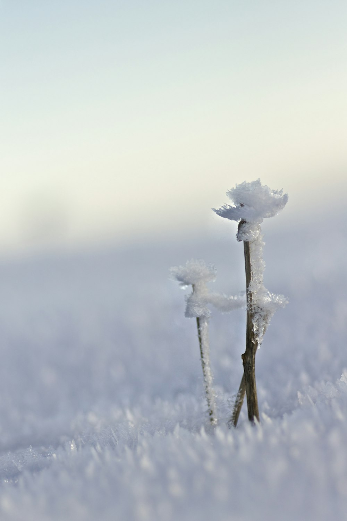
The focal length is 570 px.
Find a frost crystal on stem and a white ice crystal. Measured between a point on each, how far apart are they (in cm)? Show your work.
Frost crystal on stem: at (256, 293), depth: about 17.4 cm
White ice crystal: at (252, 203), depth: about 17.1 cm
Offset in the image plane: about 2.8 cm
Depth offset = 17.4 - 17.1 = 0.3 cm
Straight-line distance = sqrt(offset in the image plane^2 + depth offset^2) = sqrt(2.8^2 + 0.3^2) = 2.8 cm
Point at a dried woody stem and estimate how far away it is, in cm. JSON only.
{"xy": [248, 352], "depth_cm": 17.3}
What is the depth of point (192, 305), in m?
0.193
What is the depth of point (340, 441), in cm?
14.8
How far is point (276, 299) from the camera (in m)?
0.175
